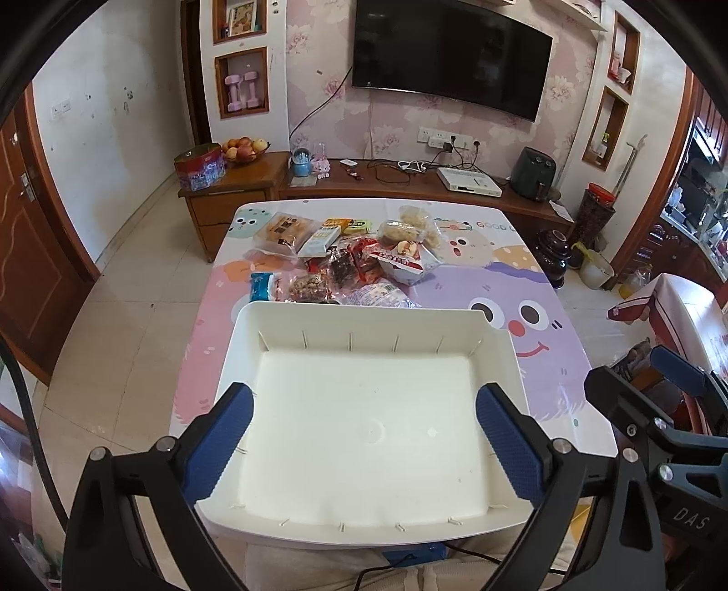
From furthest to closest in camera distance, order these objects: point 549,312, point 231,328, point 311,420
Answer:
point 549,312
point 231,328
point 311,420

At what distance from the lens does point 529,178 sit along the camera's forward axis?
130.6 centimetres

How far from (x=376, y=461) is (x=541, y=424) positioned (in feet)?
0.773

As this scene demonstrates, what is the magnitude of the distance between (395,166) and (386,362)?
1.422 meters

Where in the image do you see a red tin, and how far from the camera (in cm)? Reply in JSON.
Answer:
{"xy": [200, 168], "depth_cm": 96.5}

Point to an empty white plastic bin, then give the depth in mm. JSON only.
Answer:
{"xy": [364, 318], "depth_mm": 325}

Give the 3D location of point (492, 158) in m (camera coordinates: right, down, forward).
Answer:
(0.826, -0.950, 1.450)

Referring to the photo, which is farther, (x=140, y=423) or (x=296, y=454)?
(x=140, y=423)

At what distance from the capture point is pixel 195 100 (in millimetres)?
1894

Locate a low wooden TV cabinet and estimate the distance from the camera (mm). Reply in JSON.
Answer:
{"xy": [413, 183], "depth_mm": 1332}

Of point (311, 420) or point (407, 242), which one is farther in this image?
point (407, 242)

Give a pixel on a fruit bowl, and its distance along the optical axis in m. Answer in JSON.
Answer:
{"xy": [244, 148], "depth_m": 1.109}

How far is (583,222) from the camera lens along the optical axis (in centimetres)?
135.4

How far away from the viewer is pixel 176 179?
2.183 meters

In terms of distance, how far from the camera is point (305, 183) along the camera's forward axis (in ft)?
4.201

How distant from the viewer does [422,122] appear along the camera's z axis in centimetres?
130.7

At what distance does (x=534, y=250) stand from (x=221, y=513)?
165.9 centimetres

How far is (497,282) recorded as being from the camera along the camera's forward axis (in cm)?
47.6

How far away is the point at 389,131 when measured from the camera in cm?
135.9

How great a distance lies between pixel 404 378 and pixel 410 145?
1.520m

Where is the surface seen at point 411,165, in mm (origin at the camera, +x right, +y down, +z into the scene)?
(286, -833, 1463)
